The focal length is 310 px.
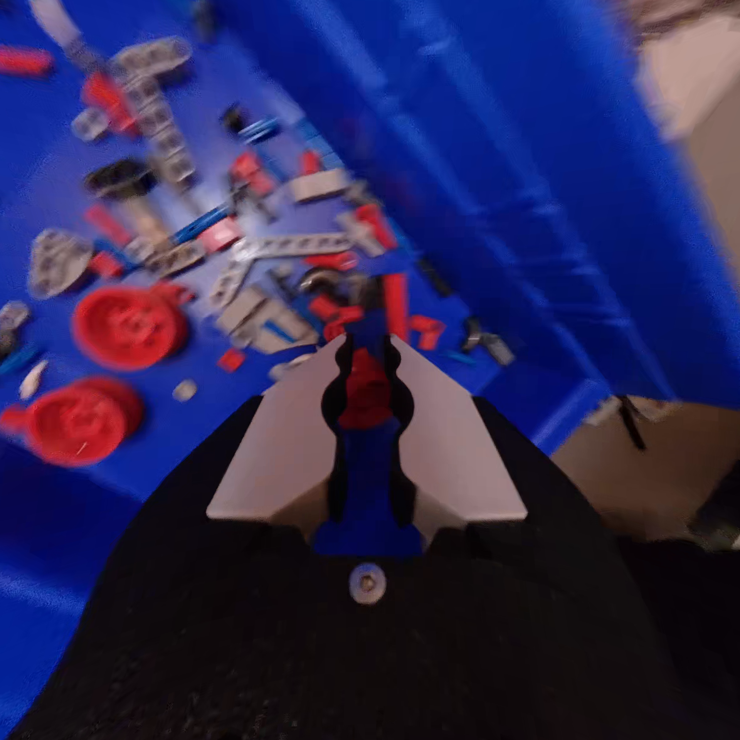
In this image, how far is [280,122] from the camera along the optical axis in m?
0.127

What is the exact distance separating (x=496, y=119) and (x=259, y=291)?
10.1cm

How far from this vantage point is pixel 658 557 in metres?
0.237

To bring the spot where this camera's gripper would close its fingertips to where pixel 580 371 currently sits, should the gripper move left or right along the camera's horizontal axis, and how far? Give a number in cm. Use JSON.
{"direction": "right", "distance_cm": 9.6}

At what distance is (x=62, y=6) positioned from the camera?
10.4cm

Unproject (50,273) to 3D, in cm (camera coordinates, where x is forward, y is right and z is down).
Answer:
(11.6, -11.9, -3.6)

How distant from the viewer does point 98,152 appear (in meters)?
0.116

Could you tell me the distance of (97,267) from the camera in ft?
0.393

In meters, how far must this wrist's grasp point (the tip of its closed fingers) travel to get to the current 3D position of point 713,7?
0.248

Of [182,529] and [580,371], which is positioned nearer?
[182,529]

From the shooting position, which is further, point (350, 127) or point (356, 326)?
point (356, 326)

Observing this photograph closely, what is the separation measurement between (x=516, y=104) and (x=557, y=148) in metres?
0.014

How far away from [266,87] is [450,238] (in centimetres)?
9.4

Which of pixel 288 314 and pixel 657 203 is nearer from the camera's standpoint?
pixel 657 203

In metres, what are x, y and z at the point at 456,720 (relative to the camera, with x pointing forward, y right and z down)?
(0.038, 0.011, 0.043)

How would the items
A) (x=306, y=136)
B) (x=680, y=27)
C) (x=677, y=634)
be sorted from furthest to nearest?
1. (x=677, y=634)
2. (x=680, y=27)
3. (x=306, y=136)

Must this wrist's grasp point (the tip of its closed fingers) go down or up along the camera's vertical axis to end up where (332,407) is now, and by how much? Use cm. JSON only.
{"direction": "down", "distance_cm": 2.6}

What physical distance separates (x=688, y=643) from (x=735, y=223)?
262 millimetres

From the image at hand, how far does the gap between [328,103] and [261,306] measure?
8.0 cm

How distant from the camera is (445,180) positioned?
103mm

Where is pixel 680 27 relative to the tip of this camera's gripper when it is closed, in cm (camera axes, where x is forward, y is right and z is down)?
(0.7, 16.0, -16.1)

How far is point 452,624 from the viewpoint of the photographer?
1.79 inches

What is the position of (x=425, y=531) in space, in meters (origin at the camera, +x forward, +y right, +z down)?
(0.073, 0.013, 0.038)

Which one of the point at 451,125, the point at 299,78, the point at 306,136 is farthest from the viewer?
the point at 306,136

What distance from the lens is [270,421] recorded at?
87 mm

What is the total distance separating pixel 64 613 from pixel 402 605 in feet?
0.423

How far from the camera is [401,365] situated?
0.112 metres
